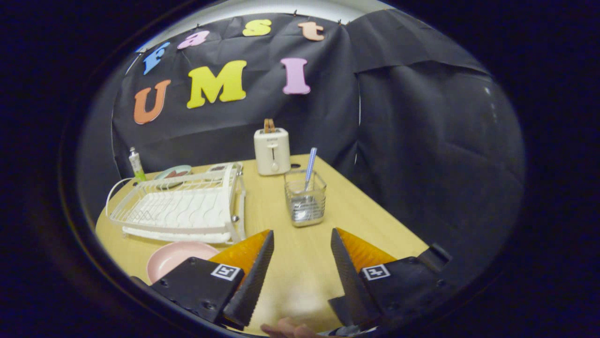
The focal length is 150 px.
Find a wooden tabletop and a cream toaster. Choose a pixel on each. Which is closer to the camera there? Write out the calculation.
Wooden tabletop: at (300, 272), depth ≈ 19.2 cm
Cream toaster: at (272, 150), depth ≈ 49.4 cm
Comparison: 19.2 < 49.4
Closer: wooden tabletop
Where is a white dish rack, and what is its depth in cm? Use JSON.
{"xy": [181, 209], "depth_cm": 30.5}
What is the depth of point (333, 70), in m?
0.731
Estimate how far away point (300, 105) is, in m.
0.777
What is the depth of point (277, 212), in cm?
35.7
